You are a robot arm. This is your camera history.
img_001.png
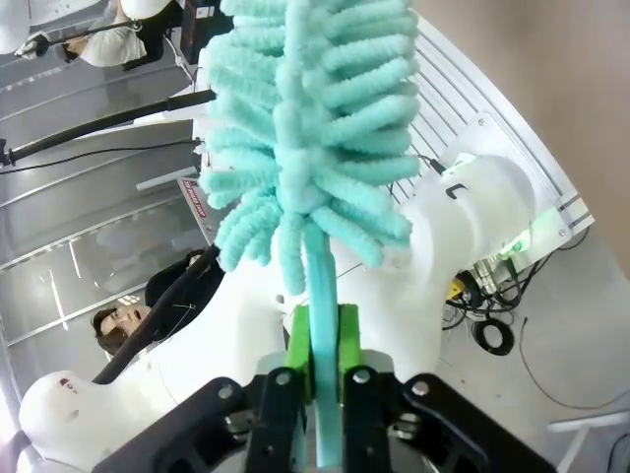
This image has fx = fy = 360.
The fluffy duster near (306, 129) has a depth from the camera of 0.099 meters.
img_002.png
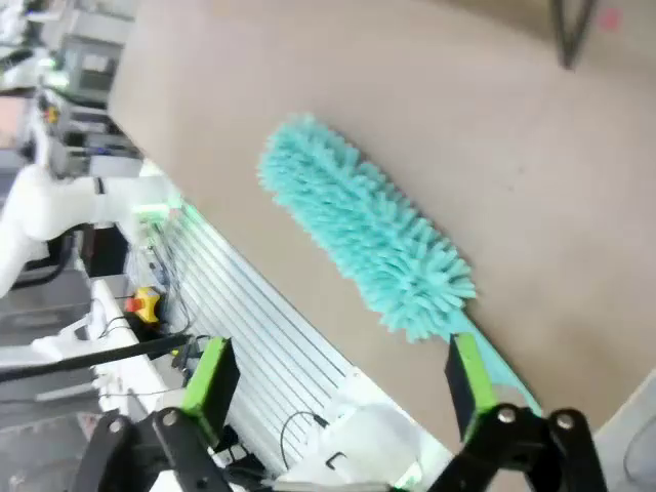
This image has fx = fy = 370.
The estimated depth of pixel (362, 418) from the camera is 0.532 meters.
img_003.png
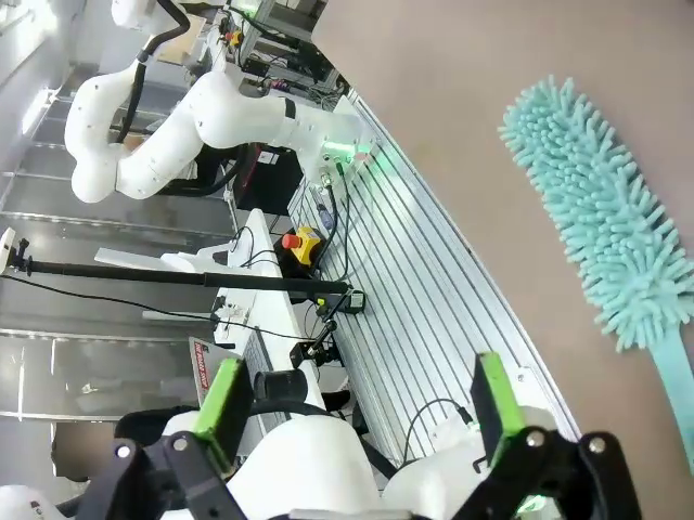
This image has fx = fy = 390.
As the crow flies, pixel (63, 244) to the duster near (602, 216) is 3.719 meters.
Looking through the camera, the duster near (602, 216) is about 0.292 meters away.
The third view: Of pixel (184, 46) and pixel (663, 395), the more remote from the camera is pixel (184, 46).
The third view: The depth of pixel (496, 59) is 0.440 meters.
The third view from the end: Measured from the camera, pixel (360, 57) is 0.097 meters away.
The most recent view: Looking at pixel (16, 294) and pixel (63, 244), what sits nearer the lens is pixel (16, 294).
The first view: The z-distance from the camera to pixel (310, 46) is 0.094 meters.
